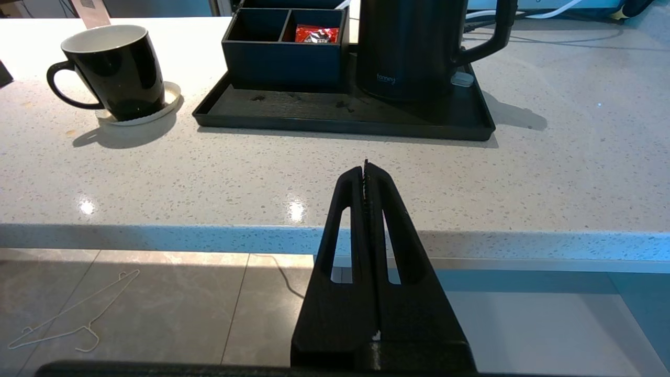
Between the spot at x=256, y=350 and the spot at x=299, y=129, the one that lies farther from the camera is the spot at x=256, y=350.
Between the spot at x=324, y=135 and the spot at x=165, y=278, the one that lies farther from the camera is the spot at x=165, y=278.
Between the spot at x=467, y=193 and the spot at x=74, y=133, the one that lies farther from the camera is the spot at x=74, y=133.
